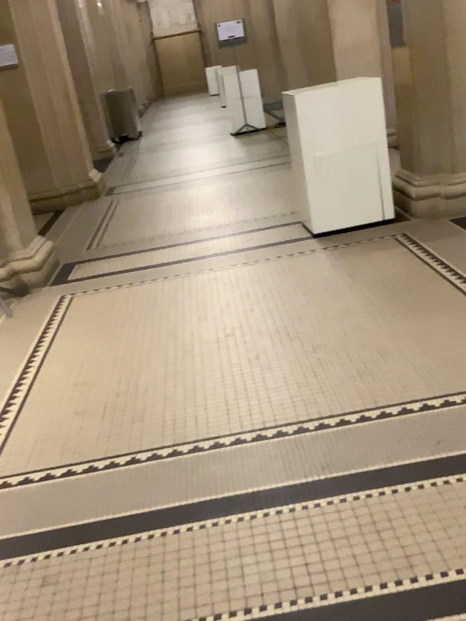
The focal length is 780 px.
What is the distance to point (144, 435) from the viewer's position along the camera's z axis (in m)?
3.08

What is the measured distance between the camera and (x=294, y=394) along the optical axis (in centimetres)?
320

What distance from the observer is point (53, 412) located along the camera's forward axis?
345 cm

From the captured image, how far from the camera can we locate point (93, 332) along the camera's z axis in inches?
175

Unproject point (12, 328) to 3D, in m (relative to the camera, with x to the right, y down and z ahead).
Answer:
(-1.35, 0.11, 4.82)

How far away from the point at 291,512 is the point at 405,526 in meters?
0.36

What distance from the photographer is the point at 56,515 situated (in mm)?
2598

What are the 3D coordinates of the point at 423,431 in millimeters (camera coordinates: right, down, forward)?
(669, 425, 2733)

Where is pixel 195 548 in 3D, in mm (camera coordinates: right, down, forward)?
(-110, 705, 2289)

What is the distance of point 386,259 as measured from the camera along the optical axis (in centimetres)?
486

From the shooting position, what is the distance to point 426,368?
3.23m

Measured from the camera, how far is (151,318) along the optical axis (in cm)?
451

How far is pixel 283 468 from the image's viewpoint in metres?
2.65
